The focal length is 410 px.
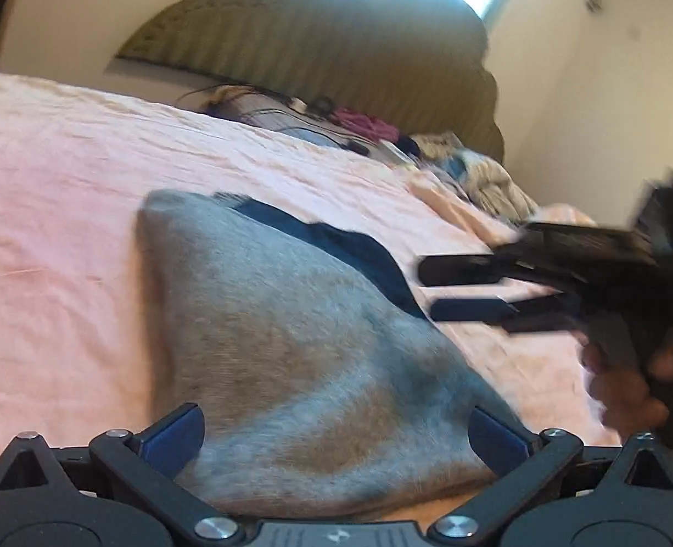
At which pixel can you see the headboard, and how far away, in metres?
(343,53), 1.443 metres

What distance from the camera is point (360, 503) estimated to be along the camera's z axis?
15.2 centimetres

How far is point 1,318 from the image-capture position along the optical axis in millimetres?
157

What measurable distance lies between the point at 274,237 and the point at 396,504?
18.5 cm

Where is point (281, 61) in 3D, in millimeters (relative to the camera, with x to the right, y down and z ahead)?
(-195, -775, 1349)

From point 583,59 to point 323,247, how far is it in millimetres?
2529

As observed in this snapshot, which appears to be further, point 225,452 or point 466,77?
point 466,77

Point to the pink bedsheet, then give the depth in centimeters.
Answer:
(14, 218), 22.1 centimeters

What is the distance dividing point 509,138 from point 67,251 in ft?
8.091

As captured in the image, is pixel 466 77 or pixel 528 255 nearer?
pixel 528 255

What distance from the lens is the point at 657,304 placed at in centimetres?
18.4

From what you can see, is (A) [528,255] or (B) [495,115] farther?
(B) [495,115]

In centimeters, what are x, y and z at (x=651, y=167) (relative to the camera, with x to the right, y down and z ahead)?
(167.2, -61.0, 166.8)

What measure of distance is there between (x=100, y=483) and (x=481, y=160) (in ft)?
4.849

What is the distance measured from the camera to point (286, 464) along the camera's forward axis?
0.145 metres

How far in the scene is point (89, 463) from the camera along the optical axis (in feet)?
0.250

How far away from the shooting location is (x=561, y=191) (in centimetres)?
209.0

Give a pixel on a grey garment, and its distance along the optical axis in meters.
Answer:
(289, 339), 0.193 meters

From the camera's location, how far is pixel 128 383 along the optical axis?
6.72 inches

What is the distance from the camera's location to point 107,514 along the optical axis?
0.053 m
